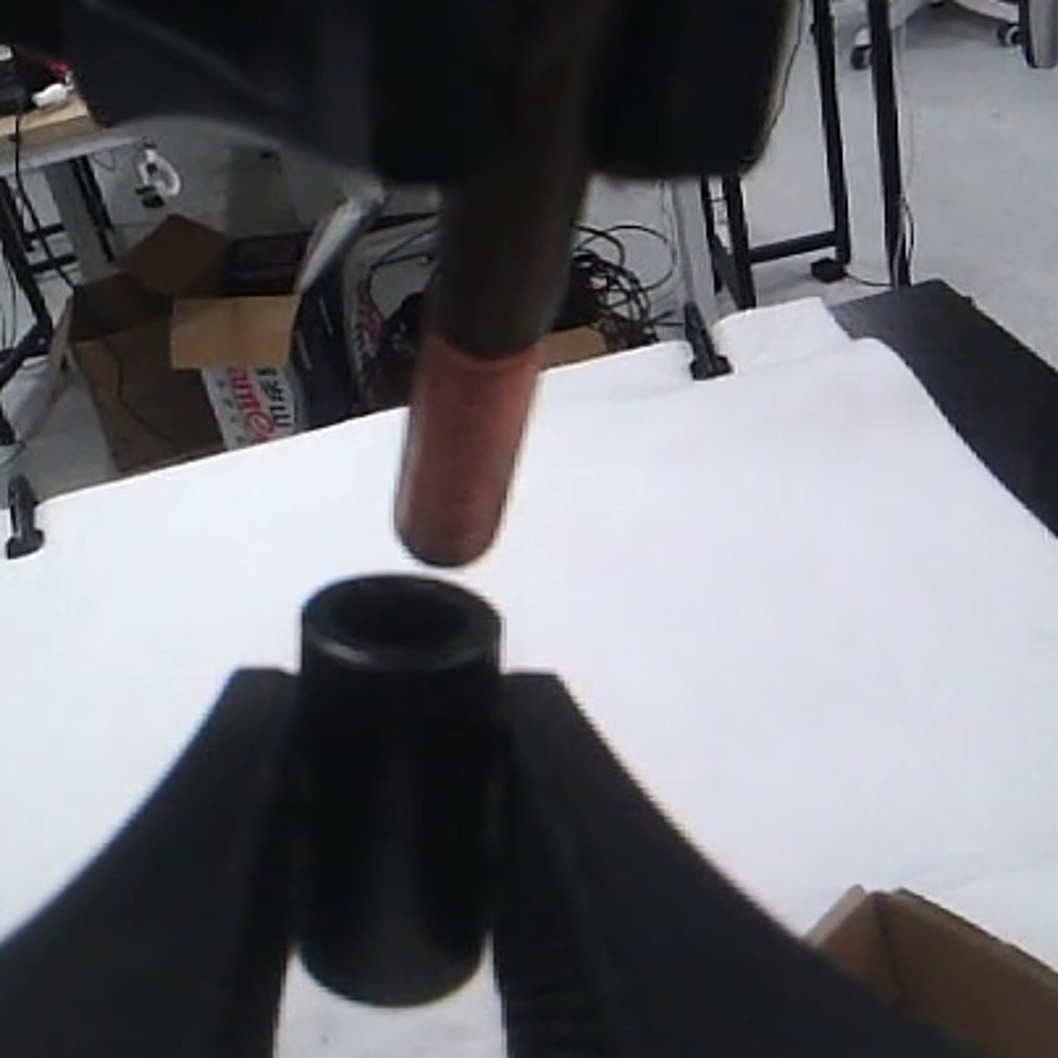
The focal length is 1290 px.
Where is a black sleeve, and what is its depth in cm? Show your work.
Position in the image: (395, 796)
Endpoints: (388, 1007), (403, 577)
Span in the image = √((403 - 388)² + (1007 - 577)²) = 430 px
Real span ≈ 3.6 cm
Depth = focal length · real span / span in the image = 1290 · 3.6 / 430 = 10.8 cm
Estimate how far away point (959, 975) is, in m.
0.352
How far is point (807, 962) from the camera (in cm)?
7.4
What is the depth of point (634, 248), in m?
2.792
